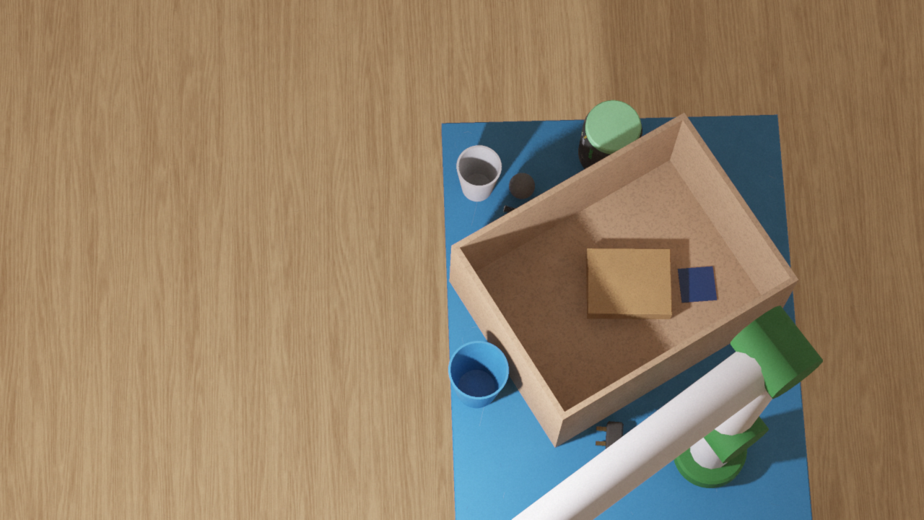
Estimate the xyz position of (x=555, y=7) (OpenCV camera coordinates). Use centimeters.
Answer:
(17.9, -48.3, 424.5)

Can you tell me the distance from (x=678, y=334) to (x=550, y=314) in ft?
0.635

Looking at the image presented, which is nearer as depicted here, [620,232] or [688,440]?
[688,440]

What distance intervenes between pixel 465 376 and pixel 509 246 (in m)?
0.207

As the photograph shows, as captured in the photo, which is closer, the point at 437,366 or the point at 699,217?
the point at 699,217

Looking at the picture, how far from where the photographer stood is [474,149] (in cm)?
332.0

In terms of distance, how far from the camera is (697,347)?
10.510ft

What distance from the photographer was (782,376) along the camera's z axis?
2.763 meters

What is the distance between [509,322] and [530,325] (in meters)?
0.033

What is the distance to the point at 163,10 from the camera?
4.224 meters

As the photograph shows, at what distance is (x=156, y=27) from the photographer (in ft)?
13.821

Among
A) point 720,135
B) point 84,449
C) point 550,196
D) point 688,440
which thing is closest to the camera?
point 688,440

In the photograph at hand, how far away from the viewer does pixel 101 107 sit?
416.0cm

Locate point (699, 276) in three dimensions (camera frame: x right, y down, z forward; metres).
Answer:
(0.358, 0.025, 3.351)

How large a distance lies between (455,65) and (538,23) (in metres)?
0.181

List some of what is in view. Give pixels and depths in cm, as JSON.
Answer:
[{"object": "cup", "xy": [478, 373], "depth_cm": 329.7}]

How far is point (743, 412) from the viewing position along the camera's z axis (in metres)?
2.947

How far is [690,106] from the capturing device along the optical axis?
13.739 ft
